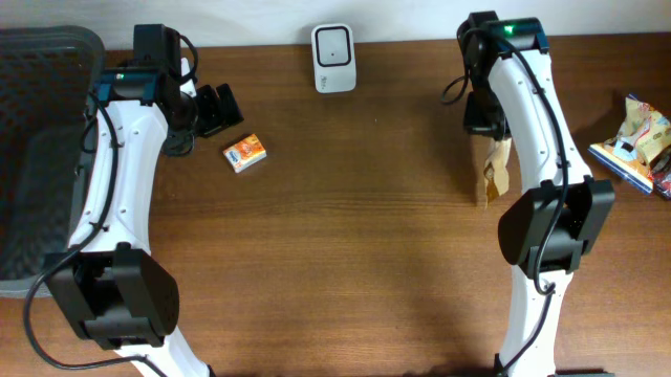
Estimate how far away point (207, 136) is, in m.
0.741
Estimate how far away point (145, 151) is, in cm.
51.7
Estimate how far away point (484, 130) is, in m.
0.765
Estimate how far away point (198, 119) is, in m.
0.700
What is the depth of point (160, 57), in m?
0.608
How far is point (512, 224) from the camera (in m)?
0.570
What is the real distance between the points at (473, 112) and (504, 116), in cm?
5.9
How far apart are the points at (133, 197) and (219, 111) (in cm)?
27.0
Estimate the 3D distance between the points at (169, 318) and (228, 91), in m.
0.378
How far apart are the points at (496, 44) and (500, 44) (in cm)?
0.5
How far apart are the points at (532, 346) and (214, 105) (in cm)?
56.4
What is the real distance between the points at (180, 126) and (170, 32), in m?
0.126
